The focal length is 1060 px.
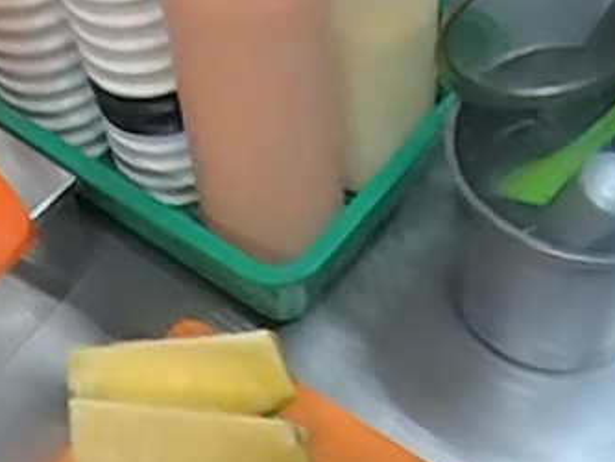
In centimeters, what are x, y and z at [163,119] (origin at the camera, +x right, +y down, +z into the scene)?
(-8.0, -6.3, 59.3)

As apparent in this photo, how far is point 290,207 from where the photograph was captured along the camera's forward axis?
57.0 cm

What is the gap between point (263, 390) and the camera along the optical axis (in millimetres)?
536

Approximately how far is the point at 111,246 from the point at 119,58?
0.413 ft

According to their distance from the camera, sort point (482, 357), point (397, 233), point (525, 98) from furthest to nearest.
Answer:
1. point (397, 233)
2. point (482, 357)
3. point (525, 98)

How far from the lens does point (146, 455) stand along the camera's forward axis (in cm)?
51.5

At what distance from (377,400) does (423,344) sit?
0.043 meters

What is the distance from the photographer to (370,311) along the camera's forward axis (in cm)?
60.3

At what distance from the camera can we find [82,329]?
618 millimetres

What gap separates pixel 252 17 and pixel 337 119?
11.7cm

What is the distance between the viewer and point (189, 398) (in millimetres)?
539

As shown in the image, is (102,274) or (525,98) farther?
(102,274)

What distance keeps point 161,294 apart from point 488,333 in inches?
7.43

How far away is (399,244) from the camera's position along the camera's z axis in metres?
0.633

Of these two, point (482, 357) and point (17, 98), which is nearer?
point (482, 357)

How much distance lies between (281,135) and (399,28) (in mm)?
85

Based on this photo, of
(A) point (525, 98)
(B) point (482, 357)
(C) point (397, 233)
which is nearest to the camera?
(A) point (525, 98)

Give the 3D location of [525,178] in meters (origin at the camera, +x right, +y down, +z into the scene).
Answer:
(0.113, -0.027, 0.549)

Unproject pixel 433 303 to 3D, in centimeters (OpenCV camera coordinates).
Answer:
(7.2, 4.2, 60.8)

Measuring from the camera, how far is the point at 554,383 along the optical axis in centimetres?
57.2

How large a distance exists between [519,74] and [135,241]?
24.2cm

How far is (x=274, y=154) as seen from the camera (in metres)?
0.533
